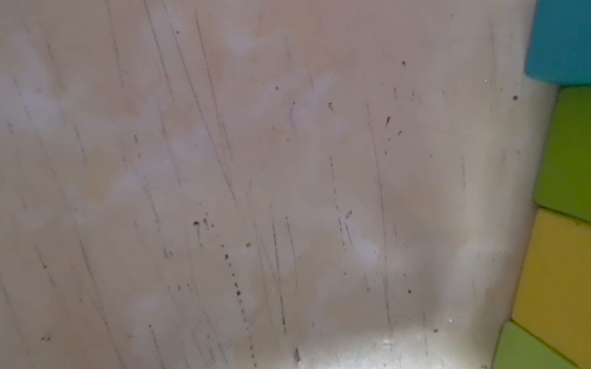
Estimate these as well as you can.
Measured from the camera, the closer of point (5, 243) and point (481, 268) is point (5, 243).
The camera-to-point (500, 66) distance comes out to 0.105 m.
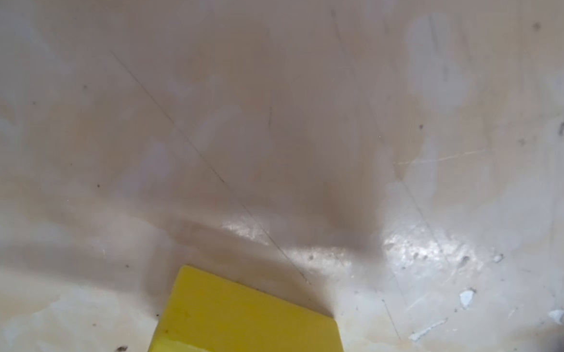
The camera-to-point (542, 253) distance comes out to 0.110 m.
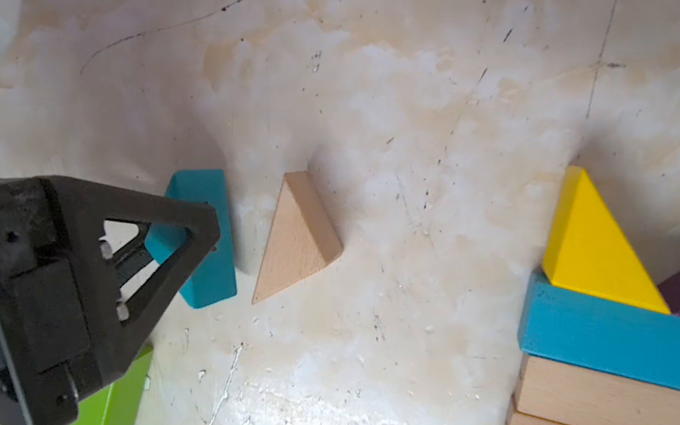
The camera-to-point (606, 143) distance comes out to 0.199 m.
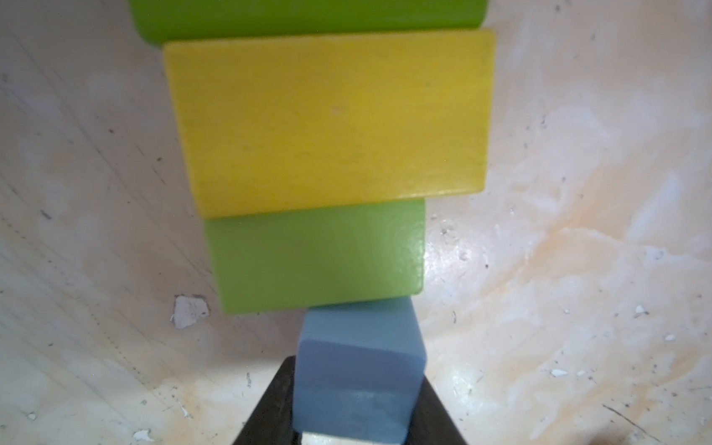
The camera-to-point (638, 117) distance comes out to 0.093 m.
